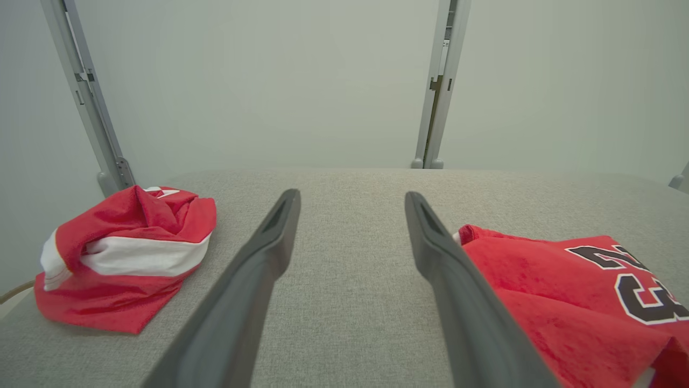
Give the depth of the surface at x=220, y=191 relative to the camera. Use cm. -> 41.7 centimeters
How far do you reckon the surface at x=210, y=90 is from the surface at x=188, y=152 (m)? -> 0.224 meters
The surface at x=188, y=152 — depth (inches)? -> 33.6 inches
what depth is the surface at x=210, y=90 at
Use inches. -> 30.3 inches
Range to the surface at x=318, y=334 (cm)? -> 21.7 centimeters
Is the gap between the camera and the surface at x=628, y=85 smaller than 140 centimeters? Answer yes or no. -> yes
